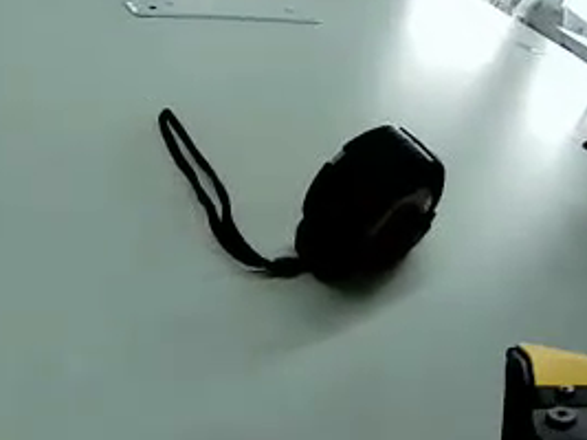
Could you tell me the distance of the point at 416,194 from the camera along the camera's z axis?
0.249 metres

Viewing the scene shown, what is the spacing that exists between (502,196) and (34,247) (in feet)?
1.318

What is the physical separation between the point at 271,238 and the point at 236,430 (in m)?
0.127

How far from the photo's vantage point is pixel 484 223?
38.0cm

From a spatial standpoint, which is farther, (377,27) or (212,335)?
(377,27)

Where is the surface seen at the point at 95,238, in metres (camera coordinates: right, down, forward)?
(-0.108, 0.013, 0.239)

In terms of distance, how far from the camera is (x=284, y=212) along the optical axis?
1.015 feet

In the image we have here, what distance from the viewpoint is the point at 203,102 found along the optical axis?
0.383m

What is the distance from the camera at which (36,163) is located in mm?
262

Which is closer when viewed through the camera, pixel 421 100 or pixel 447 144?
pixel 447 144

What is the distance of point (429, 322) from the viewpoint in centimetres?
27.4

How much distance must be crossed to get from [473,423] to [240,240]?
17.0 centimetres

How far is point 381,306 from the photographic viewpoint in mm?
273

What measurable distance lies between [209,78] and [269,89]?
60 mm

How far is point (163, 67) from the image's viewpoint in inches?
16.16

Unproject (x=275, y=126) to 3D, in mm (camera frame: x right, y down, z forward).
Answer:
(-15, -79, 391)

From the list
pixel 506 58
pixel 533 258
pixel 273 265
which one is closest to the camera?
pixel 273 265

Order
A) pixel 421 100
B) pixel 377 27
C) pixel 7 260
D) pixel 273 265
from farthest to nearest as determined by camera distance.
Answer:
pixel 377 27
pixel 421 100
pixel 273 265
pixel 7 260

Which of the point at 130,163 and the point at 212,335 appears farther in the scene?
the point at 130,163

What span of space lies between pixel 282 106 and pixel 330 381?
274 millimetres

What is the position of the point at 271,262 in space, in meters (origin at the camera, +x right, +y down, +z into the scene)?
(-0.012, 0.025, 0.267)

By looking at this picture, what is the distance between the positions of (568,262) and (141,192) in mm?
367

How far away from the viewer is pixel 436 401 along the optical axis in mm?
231
